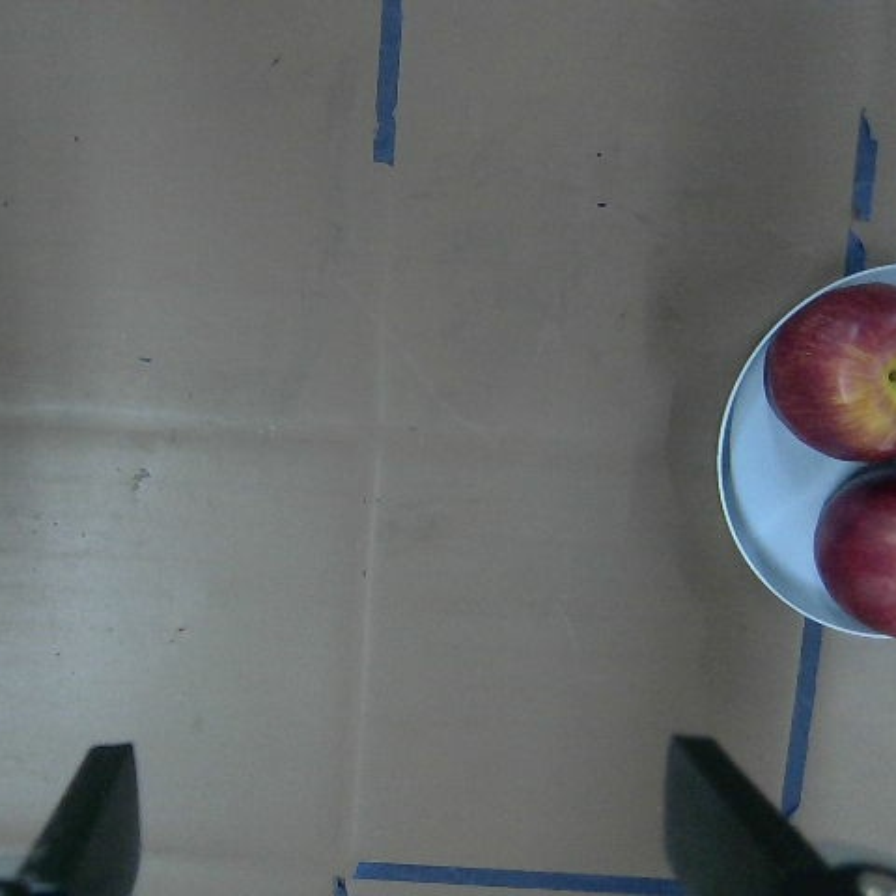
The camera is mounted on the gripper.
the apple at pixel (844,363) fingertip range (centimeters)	30.3
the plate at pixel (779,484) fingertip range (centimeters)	34.5
